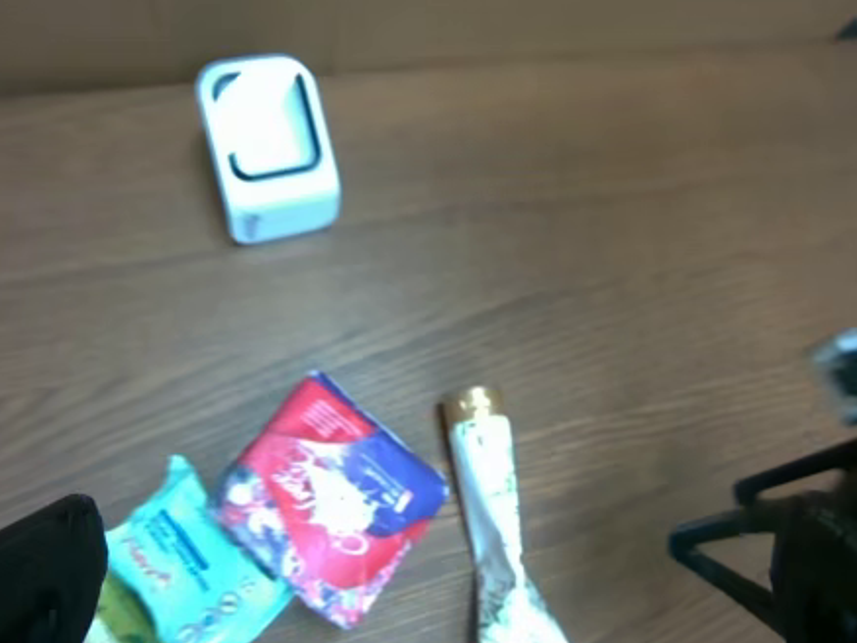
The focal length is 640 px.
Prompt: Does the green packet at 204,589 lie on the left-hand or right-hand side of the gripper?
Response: left

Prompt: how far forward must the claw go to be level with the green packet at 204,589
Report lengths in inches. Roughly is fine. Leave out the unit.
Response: 9

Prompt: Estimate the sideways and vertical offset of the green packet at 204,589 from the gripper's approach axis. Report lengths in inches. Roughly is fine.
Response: left 6, then down 11

